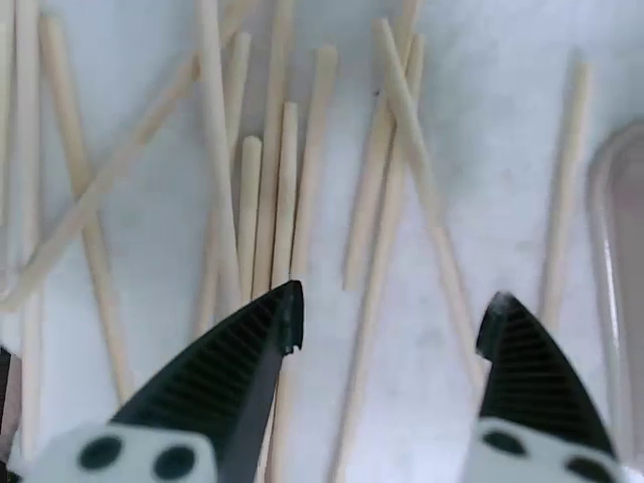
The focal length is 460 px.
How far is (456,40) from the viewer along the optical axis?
13.7cm

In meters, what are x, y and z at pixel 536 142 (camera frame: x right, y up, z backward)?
(0.070, 0.029, -0.145)

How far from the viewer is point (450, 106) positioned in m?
0.143

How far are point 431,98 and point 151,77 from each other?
8.6cm

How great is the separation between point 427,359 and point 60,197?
5.53 inches

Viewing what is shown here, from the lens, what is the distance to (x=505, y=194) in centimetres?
15.0

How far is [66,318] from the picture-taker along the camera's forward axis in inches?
6.63

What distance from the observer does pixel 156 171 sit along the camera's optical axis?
0.487 ft

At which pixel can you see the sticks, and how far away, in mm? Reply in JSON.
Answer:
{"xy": [273, 192], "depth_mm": 147}

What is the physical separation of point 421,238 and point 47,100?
0.411ft

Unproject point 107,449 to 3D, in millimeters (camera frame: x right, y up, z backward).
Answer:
(-33, -34, -73)

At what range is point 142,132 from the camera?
0.475ft

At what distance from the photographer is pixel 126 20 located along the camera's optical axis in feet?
0.440

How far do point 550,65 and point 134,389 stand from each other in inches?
7.32

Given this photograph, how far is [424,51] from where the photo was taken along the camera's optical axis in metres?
0.138
